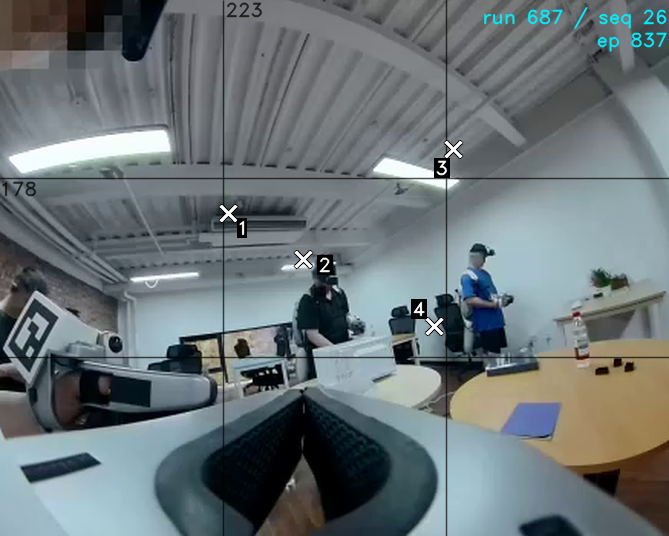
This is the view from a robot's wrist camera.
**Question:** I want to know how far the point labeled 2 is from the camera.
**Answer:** Around 5.43 m

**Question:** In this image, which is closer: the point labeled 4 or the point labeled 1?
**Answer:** The point labeled 1

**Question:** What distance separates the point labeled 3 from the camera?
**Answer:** Around 2.85 m

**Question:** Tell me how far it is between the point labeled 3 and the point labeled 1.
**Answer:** Around 3.32 m

